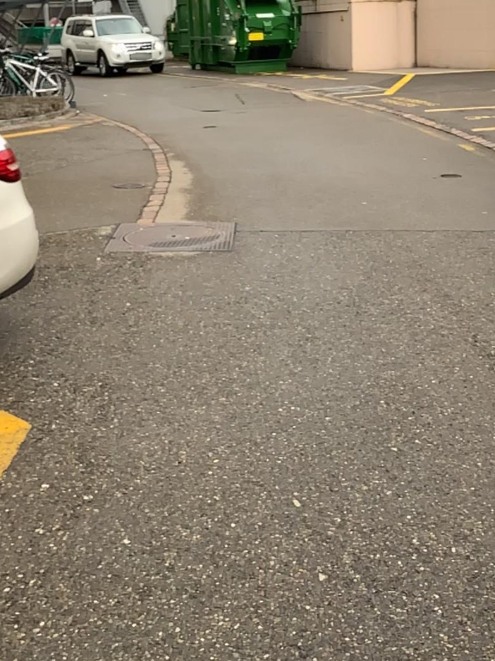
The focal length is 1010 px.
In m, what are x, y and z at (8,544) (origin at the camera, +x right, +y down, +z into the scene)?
(-0.70, 0.62, 3.01)

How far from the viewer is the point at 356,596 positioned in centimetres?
276

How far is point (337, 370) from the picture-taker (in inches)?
168

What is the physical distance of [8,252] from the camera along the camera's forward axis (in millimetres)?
4337

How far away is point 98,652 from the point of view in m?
2.55

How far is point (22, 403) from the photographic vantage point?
399cm

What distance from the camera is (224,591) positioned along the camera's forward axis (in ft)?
9.15

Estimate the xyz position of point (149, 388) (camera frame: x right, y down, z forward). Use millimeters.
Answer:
(-395, 233, 4109)

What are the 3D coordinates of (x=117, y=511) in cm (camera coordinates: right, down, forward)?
(-40, 55, 320)

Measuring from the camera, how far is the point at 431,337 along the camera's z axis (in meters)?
4.65

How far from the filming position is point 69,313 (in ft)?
16.1

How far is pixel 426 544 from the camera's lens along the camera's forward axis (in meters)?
2.99
